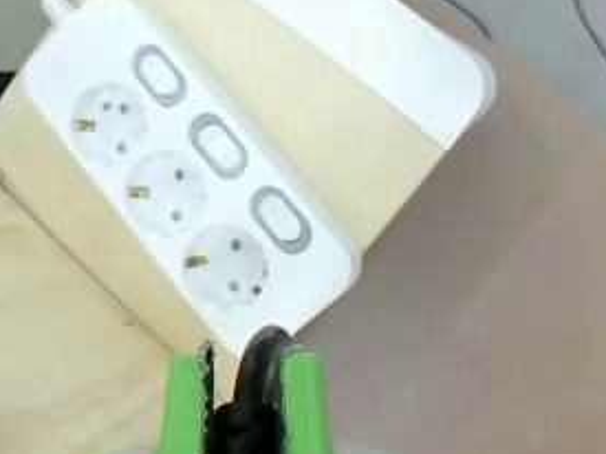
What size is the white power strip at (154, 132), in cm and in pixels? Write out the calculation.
Physical span ≈ 17.4 cm
Edges: (64, 21), (307, 318)
Span in pixels = sqrt((307 - 64)^2 + (318 - 21)^2) = 384 px
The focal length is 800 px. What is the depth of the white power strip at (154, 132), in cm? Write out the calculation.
Distance = focal length * physical span / span in pixels = 800 * 17.4 / 384 = 36.2 cm
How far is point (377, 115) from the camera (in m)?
0.36
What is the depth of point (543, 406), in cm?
38.9
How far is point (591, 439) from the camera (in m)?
0.38
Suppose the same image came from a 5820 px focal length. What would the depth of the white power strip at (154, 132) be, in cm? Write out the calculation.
Distance = focal length * physical span / span in pixels = 5820 * 17.4 / 384 = 263.7 cm
